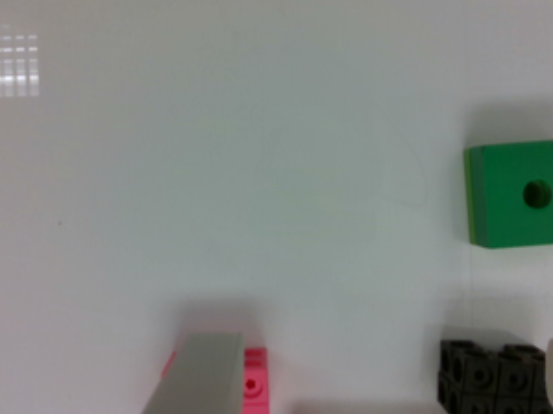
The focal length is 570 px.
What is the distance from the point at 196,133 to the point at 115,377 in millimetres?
159

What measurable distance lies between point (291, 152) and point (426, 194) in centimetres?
8.7

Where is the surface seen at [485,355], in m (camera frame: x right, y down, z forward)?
(0.118, 0.084, 0.325)

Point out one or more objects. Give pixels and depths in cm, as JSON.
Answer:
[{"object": "black cube", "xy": [487, 389], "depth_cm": 31.6}, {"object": "pink block", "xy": [254, 389], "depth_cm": 32.0}, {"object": "green block", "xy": [516, 193], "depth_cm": 32.3}]

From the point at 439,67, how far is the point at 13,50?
257mm

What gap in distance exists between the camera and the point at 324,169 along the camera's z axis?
34.9 centimetres

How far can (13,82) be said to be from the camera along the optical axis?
34.2cm

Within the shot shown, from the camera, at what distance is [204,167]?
0.347m

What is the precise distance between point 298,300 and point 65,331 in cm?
14.4

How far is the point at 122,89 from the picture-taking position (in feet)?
1.128

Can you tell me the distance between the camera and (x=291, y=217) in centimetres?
35.0

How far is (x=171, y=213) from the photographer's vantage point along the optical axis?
0.348 m

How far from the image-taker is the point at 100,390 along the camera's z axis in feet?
1.156

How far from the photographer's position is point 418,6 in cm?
34.5

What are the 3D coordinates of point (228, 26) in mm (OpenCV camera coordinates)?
(-29, -109, 343)
